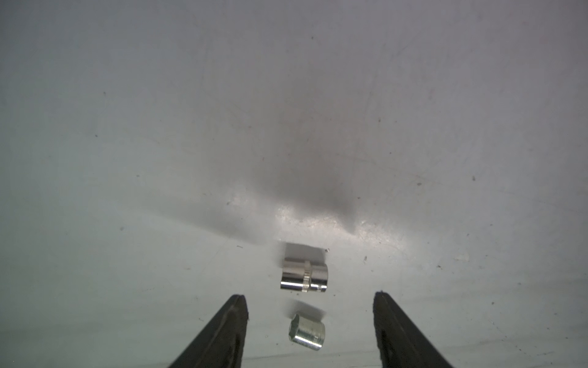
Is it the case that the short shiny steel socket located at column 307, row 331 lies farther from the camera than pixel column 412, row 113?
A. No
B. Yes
B
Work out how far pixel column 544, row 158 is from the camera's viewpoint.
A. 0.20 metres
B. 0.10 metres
B
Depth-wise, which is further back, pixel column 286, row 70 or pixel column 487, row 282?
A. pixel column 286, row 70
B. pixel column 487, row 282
B
